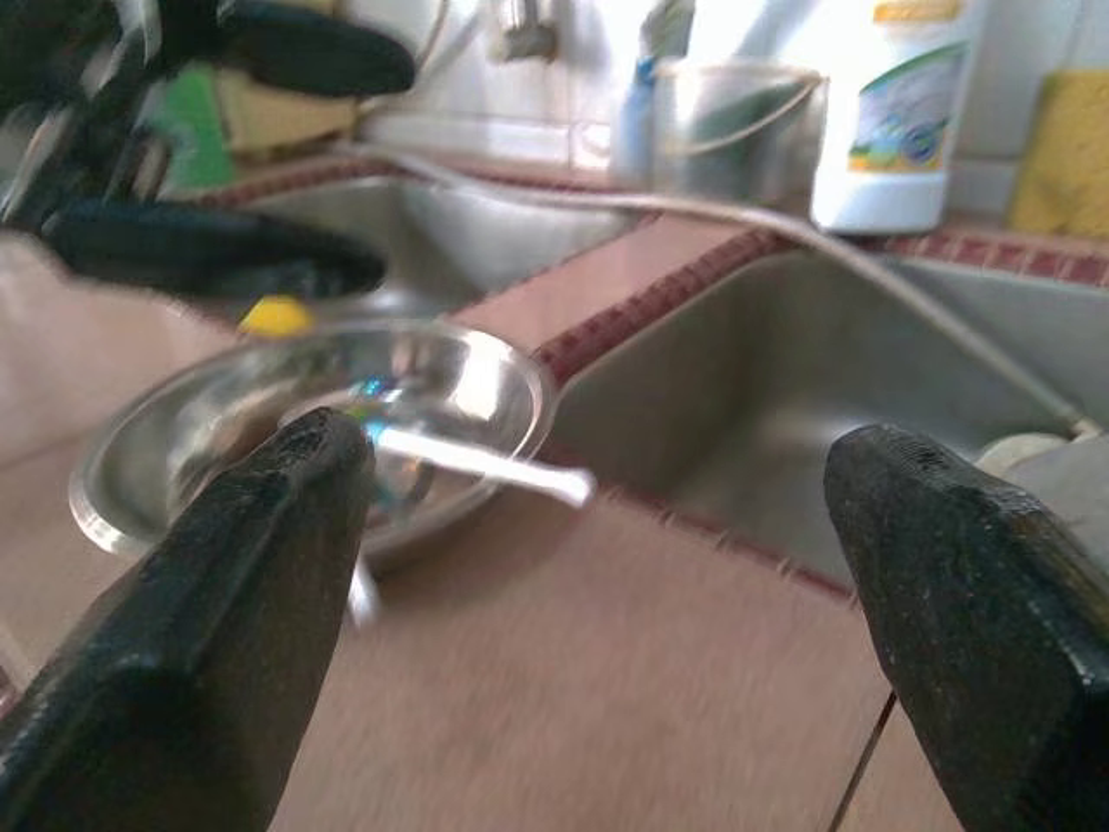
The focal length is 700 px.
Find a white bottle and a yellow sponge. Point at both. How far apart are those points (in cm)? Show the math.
White bottle: at (903, 68), depth ≈ 39.7 cm
Yellow sponge: at (1061, 198), depth ≈ 42.5 cm
Offset across the image ≈ 12.9 cm
Depth offset = 42.5 - 39.7 = 2.8 cm
Total distance = sqrt(offset across the image^2 + depth offset^2) = sqrt(12.9^2 + 2.8^2) = 13.2 cm
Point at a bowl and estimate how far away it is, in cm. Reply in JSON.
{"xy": [444, 380], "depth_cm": 26.9}
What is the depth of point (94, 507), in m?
0.198
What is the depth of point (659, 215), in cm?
51.6
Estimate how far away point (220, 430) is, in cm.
26.0
